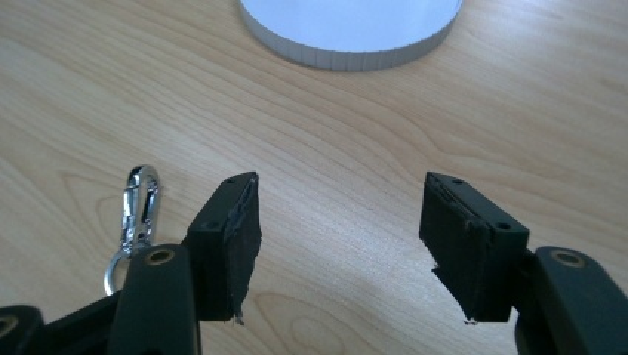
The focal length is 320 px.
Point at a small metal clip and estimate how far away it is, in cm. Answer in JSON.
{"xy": [138, 224], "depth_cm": 15.2}
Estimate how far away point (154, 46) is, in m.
0.22
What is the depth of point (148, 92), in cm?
20.5
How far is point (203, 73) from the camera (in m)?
0.21
